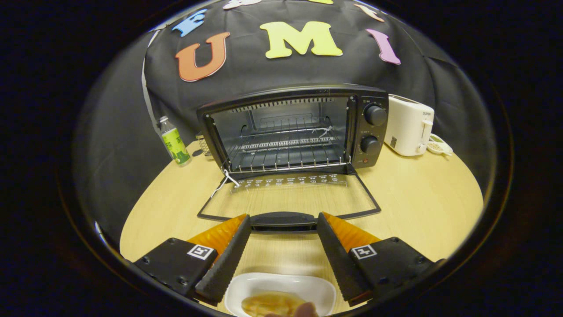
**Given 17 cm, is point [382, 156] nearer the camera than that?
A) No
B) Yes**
A) No

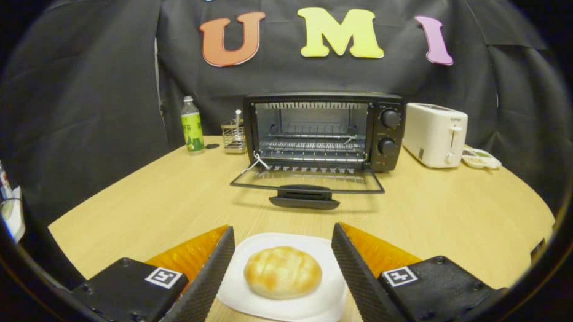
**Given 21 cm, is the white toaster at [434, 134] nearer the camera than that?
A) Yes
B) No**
B) No

